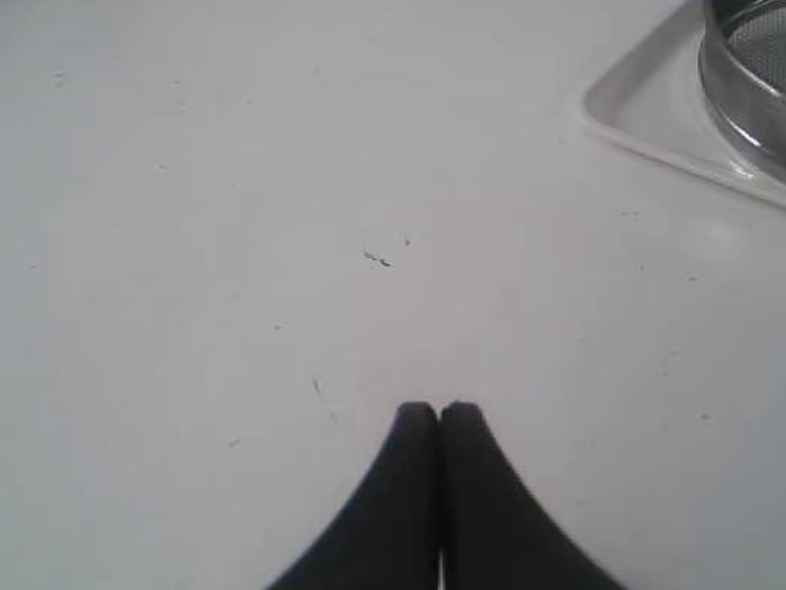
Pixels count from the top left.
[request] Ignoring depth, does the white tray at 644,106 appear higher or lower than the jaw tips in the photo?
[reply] In the photo, the white tray at 644,106 appears higher than the jaw tips.
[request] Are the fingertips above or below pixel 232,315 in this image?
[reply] The fingertips appear below pixel 232,315 in the image.
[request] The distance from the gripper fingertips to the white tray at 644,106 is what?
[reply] It measures 314 mm.
